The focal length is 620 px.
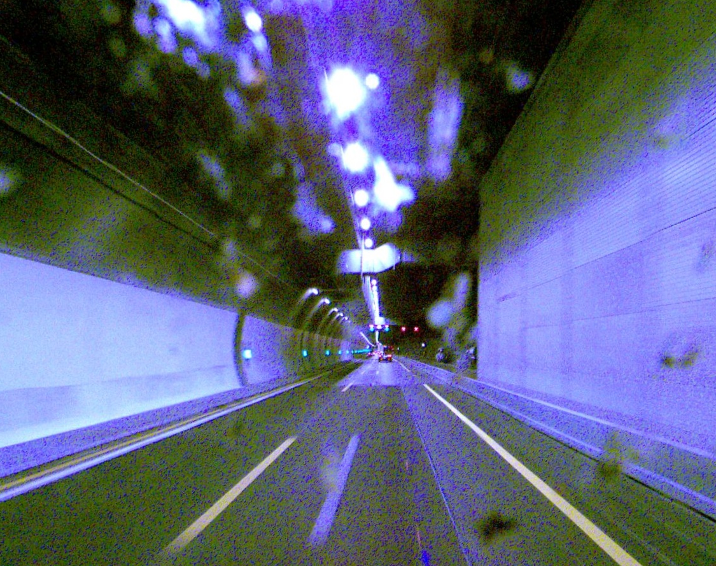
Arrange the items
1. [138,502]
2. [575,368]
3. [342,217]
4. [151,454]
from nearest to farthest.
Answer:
[138,502]
[151,454]
[575,368]
[342,217]

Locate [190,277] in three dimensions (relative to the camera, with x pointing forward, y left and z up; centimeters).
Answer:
(1845, 488, 11)

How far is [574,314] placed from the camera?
39.1ft

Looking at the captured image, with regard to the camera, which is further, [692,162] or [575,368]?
[575,368]

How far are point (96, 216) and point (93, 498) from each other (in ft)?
22.5

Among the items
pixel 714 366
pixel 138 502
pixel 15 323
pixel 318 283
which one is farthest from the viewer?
pixel 318 283

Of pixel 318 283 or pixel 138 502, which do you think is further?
pixel 318 283

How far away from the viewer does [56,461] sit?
8.52 meters

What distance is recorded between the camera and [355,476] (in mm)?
7269

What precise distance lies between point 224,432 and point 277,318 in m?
22.3

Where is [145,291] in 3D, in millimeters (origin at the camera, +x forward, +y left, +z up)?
(15673, 5269, -265)

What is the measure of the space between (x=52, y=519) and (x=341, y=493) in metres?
2.78

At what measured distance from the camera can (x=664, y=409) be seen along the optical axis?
797 cm

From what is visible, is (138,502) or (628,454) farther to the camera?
(628,454)

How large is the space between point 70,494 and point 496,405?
1126 cm

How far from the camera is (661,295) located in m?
8.18

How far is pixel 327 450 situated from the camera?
931cm

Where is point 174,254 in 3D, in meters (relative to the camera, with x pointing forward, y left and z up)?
(16.58, 4.77, 0.67)

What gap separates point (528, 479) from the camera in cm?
688

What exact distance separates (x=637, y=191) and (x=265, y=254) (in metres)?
16.8

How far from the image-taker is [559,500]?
5.87 metres

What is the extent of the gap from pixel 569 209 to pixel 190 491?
9330 mm

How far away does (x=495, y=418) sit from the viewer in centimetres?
1295
